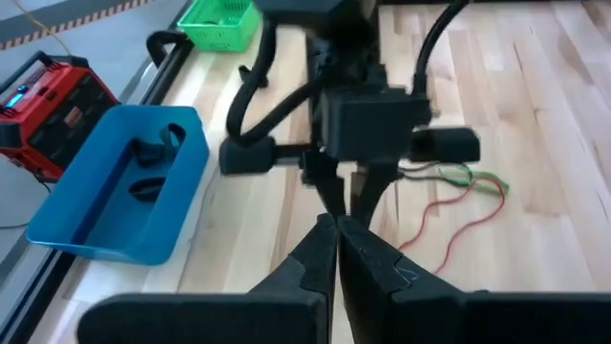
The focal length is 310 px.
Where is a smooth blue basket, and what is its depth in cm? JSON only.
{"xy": [92, 221], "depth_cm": 36.6}
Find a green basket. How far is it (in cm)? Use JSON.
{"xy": [227, 34], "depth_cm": 50.6}
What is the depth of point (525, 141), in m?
0.375
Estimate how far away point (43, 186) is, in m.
1.514
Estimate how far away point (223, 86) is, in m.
0.492
